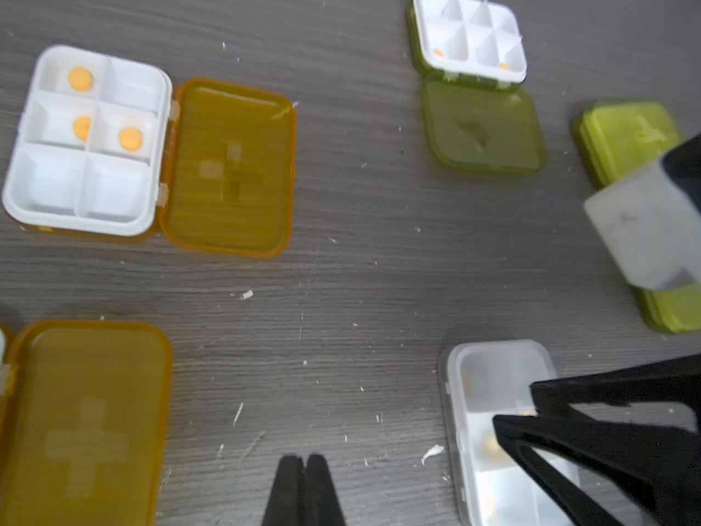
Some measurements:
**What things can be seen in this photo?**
There are several pillboxes in different colours, some small round pills, a wood-grain surface with white specks on it, and black gripper parts.

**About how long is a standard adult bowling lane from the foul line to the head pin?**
It is about 60 feet, or roughly 18 metres, long.

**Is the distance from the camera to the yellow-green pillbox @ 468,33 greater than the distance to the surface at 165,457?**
yes

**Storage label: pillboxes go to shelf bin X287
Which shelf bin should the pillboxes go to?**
Shelf bin X287

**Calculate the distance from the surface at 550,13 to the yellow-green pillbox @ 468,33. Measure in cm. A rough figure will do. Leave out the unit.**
15

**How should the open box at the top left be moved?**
Gently, keeping it level

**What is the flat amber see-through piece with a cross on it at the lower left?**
It is the open lid of a pillbox.

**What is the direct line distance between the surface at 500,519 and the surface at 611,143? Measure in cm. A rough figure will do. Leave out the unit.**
28

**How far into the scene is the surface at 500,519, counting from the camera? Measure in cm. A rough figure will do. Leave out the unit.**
22

